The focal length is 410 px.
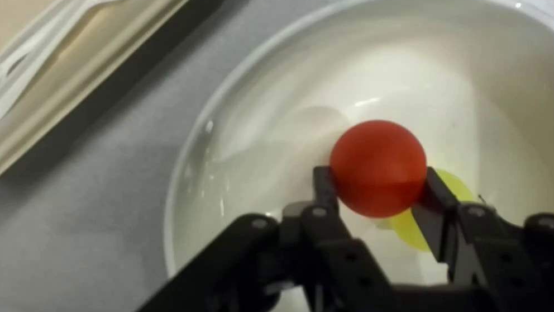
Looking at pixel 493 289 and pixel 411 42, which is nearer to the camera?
pixel 493 289

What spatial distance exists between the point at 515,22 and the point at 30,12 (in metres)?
0.20

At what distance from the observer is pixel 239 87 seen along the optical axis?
13.9 cm

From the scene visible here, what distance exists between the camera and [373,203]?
0.15 meters

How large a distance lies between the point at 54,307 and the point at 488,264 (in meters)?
0.23

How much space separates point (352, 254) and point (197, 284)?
37mm

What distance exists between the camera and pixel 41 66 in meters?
0.19

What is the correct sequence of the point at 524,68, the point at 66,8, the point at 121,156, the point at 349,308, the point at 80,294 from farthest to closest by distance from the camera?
the point at 80,294 → the point at 121,156 → the point at 66,8 → the point at 524,68 → the point at 349,308

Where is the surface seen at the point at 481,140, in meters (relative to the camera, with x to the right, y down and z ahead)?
(0.100, -0.007, 0.195)

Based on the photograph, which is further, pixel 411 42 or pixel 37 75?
pixel 37 75

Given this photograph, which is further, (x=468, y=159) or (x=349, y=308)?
(x=468, y=159)

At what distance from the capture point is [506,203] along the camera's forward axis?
197mm

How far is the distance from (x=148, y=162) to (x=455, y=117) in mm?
156

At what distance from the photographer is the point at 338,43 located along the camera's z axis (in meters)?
0.16

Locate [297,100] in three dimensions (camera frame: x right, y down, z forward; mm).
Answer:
(9, -25, 186)

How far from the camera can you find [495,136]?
19.0 centimetres

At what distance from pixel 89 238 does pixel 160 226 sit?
38mm

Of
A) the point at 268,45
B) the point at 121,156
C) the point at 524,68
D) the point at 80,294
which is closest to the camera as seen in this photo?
the point at 268,45

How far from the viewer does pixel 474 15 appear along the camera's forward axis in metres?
0.13

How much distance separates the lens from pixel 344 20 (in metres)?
0.13

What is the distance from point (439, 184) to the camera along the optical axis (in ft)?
0.48

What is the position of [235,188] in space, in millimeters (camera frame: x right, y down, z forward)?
(-18, 14, 184)
